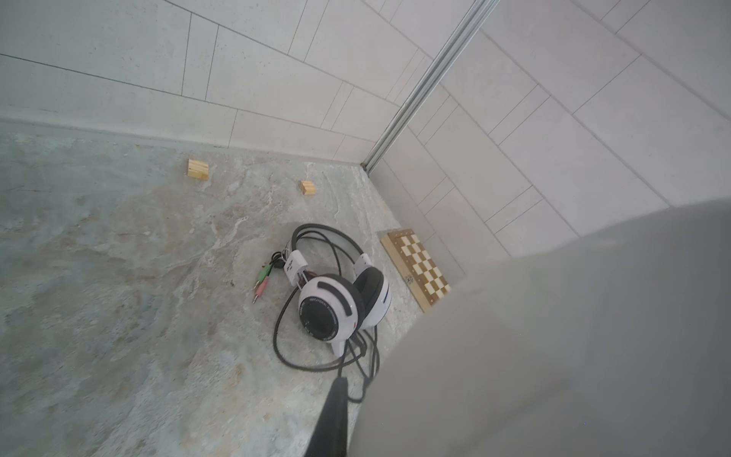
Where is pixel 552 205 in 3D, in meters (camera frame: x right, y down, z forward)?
(0.455, -0.081, 0.583)

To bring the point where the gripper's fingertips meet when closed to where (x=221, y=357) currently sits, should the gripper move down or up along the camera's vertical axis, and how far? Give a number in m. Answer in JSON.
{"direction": "down", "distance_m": 0.084}

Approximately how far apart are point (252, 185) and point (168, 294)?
0.843 feet

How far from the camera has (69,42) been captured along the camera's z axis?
0.328m

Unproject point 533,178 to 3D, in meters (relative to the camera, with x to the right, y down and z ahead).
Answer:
(0.425, -0.141, 0.599)

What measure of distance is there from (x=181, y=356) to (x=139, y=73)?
0.397 meters

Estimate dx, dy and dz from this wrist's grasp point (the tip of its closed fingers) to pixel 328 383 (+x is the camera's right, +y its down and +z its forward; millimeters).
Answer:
(-36, 145, 287)

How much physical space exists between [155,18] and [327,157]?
465 mm

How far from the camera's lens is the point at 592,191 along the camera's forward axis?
1.755 feet

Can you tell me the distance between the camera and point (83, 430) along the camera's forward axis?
9.09 inches

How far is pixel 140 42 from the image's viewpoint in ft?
1.192

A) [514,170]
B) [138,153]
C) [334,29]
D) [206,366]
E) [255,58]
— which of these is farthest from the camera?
[514,170]

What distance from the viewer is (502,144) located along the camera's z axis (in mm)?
631

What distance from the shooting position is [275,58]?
47.5cm

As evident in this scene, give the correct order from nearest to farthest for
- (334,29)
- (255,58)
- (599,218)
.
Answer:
1. (255,58)
2. (334,29)
3. (599,218)

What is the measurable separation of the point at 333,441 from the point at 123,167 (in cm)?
49.8

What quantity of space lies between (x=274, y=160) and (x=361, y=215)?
24.8cm

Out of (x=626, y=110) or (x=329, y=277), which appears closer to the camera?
(x=329, y=277)

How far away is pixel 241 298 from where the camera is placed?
1.247 feet

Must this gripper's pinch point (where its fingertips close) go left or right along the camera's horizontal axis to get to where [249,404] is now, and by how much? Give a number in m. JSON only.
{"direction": "left", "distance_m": 0.126}

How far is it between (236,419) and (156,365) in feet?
0.350

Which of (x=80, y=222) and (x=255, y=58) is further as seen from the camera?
(x=255, y=58)

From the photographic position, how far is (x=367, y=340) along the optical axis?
0.463 m

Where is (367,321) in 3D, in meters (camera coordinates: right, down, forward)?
(0.022, 0.115, 0.402)

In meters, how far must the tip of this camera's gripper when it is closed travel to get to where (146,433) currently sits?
0.286

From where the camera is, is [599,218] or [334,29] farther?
[599,218]

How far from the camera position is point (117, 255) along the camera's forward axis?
0.321 m
